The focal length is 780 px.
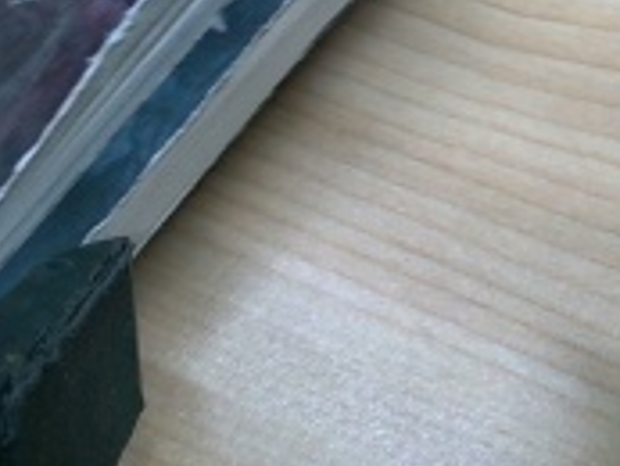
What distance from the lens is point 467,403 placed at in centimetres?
11.4

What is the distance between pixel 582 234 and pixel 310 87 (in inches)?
2.13

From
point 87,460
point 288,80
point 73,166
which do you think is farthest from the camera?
point 288,80

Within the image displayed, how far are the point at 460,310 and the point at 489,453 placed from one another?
2.2cm

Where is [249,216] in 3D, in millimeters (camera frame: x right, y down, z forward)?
(-10, -3, 130)

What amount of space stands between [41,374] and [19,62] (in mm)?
52

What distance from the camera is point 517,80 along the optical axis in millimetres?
140

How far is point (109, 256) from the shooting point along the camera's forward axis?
9.1 centimetres

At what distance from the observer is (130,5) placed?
10.3 centimetres

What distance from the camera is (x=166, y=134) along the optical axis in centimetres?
10.4

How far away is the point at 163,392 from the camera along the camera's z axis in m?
0.12

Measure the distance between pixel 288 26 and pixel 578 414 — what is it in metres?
0.07

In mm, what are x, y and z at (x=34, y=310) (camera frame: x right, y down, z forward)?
(-25, 7, 72)

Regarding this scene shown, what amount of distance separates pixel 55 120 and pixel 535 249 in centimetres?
7.5

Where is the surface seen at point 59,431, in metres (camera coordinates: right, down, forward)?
(-0.022, 0.018, 0.069)

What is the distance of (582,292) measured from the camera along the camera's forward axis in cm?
12.1

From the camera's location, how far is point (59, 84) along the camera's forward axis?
0.326ft

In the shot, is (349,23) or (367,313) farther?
(349,23)

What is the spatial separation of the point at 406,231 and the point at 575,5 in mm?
59

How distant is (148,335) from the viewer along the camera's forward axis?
0.12 meters

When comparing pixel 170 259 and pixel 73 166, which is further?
pixel 170 259

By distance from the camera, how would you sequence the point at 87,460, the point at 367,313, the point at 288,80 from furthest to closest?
1. the point at 288,80
2. the point at 367,313
3. the point at 87,460
